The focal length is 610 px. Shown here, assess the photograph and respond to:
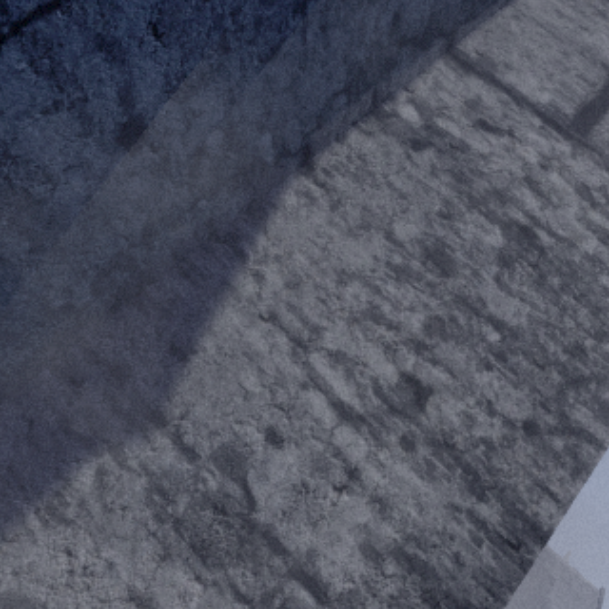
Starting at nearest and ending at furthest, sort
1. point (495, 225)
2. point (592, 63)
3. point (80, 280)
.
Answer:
point (80, 280)
point (495, 225)
point (592, 63)

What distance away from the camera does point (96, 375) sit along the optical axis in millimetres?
3432

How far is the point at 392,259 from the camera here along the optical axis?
3688mm

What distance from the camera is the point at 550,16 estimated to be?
461 cm

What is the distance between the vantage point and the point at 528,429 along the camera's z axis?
10.6 feet

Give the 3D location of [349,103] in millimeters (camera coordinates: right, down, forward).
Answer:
(306, -1311, 3876)

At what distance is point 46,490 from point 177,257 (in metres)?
1.32

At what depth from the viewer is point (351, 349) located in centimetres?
346

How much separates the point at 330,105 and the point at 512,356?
1.89m

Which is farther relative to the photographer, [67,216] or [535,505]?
[535,505]

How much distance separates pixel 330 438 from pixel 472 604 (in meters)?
1.04

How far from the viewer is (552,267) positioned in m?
3.65

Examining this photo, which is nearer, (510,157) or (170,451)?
(170,451)

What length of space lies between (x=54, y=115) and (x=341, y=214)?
186 cm

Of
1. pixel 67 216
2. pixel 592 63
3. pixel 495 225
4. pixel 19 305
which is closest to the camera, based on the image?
pixel 67 216

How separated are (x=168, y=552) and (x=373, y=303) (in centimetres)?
162

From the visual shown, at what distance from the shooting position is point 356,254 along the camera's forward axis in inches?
146

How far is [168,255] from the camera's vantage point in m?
3.56

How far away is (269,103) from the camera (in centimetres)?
326

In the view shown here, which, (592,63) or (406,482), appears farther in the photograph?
(592,63)

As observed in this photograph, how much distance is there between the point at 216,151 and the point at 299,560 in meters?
2.06

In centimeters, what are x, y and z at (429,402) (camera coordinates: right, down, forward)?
(70, 53, 332)

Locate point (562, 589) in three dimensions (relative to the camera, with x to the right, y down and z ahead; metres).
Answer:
(13.17, 14.36, 30.22)
